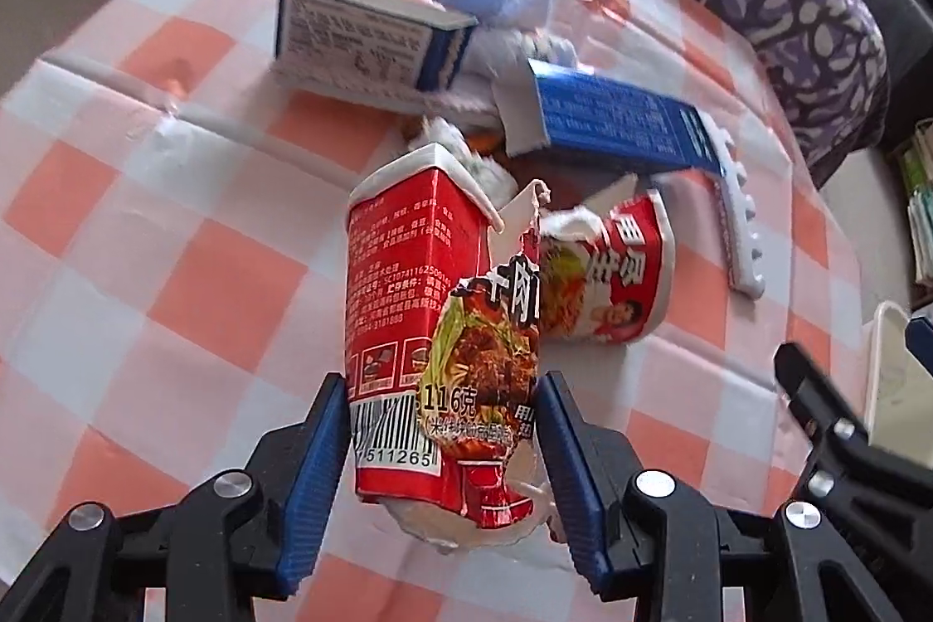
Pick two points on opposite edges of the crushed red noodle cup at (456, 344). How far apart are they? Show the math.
Real size ≈ 4.6 cm
Edge pixels: (345, 344), (536, 345)
Size in the image = √((536 - 345)² + (345 - 344)²) = 191 px
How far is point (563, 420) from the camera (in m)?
0.100
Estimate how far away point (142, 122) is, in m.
0.233
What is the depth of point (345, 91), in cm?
25.3
